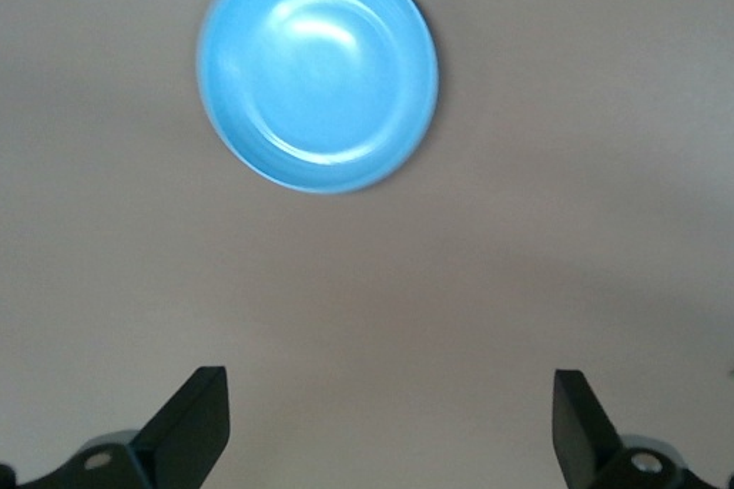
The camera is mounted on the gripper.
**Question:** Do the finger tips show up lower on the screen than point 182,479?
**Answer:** no

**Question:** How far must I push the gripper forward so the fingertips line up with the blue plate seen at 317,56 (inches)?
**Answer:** 13

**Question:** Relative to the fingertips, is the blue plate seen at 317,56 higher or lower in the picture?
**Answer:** higher

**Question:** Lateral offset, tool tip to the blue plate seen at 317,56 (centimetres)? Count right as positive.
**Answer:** -8

